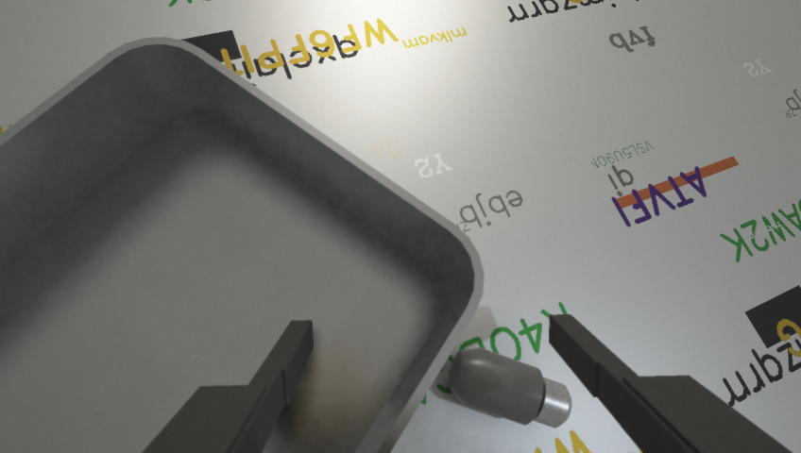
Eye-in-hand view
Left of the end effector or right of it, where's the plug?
Right

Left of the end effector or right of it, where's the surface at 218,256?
Left

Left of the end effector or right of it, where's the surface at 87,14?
Left

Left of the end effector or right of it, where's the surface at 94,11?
Left

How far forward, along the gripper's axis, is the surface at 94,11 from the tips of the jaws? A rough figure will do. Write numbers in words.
Seven centimetres

